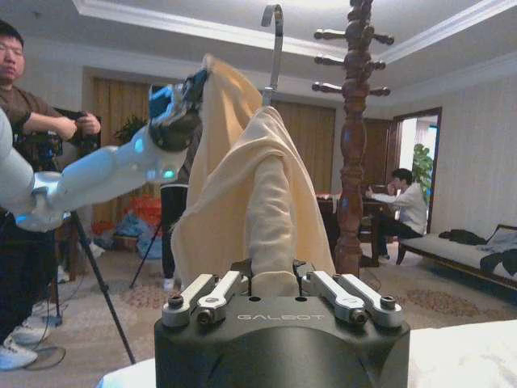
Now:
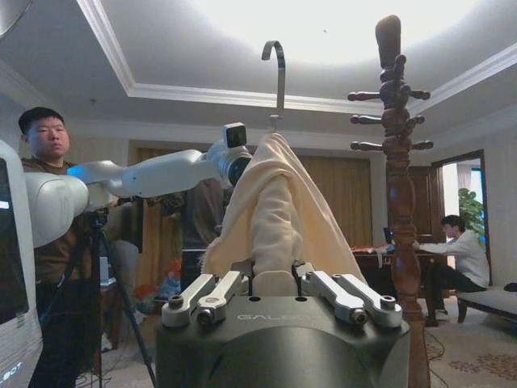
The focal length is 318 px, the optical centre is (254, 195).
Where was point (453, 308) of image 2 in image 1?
[394, 252]
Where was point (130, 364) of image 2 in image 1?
[88, 295]
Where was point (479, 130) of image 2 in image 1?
[441, 87]
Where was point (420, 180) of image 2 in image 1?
[381, 133]
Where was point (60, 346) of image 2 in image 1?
[12, 274]
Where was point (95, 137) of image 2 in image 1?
[43, 60]
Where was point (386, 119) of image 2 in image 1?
[348, 61]
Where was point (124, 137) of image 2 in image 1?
[77, 64]
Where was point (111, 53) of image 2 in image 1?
out of view
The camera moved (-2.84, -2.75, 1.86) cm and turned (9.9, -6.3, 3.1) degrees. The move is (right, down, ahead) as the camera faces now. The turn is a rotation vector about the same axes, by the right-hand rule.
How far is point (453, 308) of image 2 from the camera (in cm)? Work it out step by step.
Same point in image 1: (394, 252)
Lens distortion: small
Without the rotation = (394, 252) rotated by (-9.9, 6.3, -3.1) degrees = (451, 307)
Disparity in x = 451 - 453 = -2 px, too small to triangulate
Depth ≈ 410.4 cm
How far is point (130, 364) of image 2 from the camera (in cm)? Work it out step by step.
Same point in image 1: (88, 295)
Lens distortion: small
Without the rotation = (88, 295) rotated by (-9.9, 6.3, -3.1) degrees = (127, 361)
Disparity in x = 127 - 130 = -3 px, too small to triangulate
Depth ≈ 243.5 cm
